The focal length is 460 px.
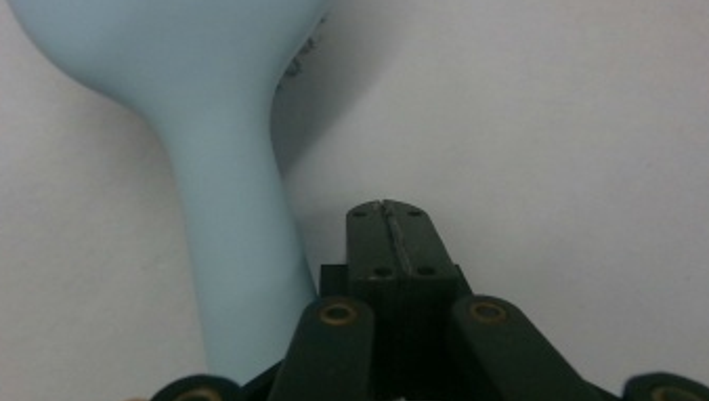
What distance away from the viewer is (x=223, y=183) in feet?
0.310

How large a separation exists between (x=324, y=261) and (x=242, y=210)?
2.5cm

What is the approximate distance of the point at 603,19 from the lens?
127 mm

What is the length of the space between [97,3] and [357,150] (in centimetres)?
6.6

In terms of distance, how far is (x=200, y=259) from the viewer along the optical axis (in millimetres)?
96

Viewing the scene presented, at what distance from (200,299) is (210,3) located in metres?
0.056

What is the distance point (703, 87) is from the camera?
0.123 meters

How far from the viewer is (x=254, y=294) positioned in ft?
0.261

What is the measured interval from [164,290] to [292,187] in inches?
1.69

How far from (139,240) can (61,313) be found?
0.090 feet

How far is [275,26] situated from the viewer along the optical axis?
9.2cm

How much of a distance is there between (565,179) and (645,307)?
3.8 cm

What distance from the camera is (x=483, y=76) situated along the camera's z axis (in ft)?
0.410

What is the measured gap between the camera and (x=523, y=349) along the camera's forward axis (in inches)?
2.42

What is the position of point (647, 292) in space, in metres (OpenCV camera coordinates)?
(0.074, 0.023, 0.116)

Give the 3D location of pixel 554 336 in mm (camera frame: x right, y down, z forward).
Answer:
(50, 34, 114)

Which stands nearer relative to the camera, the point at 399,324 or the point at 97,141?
the point at 399,324

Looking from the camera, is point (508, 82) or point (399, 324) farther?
point (508, 82)

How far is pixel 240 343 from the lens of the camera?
80 millimetres

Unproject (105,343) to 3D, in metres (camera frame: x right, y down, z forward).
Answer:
(-0.064, 0.037, 0.115)

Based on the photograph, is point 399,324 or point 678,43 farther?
point 678,43
